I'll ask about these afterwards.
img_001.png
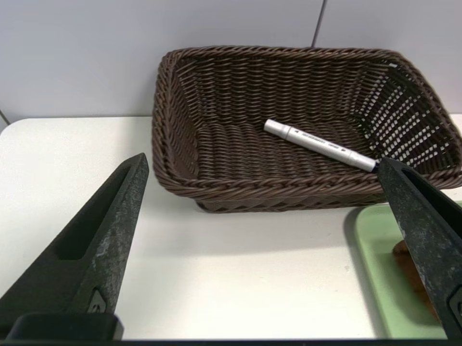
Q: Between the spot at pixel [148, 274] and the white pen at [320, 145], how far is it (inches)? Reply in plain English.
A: Approximately 9.7 inches.
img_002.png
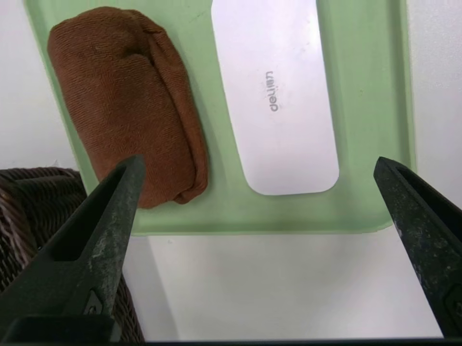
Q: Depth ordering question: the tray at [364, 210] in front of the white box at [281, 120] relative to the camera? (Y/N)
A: N
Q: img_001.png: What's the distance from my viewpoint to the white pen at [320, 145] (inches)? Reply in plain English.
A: Depth: 15.0 inches.
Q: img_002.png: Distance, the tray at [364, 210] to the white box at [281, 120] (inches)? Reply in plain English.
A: I get 3.4 inches.
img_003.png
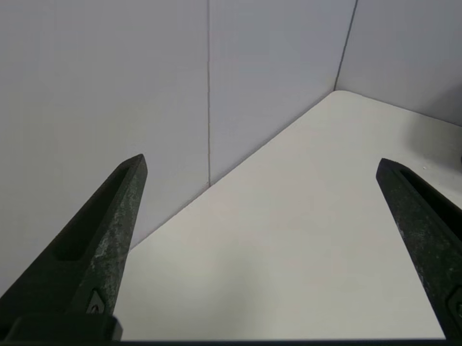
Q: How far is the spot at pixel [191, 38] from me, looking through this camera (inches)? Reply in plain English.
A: Roughly 10.4 inches.
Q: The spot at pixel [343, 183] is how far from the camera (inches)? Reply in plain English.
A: About 15.9 inches.
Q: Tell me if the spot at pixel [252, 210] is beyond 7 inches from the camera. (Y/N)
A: Y
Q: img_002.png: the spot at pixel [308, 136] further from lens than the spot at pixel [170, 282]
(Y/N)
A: N
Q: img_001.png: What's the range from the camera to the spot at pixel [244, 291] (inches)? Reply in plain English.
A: Around 11.7 inches.
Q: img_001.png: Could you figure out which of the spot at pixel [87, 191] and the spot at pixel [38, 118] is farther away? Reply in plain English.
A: The farther one is the spot at pixel [38, 118].
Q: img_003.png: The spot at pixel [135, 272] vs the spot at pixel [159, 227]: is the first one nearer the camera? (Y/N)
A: Y
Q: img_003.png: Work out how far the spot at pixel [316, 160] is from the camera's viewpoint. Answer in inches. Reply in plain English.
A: Close to 17.3 inches.
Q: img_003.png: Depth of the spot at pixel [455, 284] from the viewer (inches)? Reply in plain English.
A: 3.0 inches.
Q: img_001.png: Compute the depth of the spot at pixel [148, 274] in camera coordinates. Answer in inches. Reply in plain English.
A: About 12.0 inches.
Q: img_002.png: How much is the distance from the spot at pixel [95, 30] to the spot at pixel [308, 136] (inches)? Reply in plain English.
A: My estimate is 5.4 inches.
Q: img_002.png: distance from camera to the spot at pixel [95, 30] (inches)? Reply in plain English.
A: 7.1 inches.
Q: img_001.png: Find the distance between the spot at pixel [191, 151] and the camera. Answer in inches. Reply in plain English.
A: I'd estimate 14.1 inches.
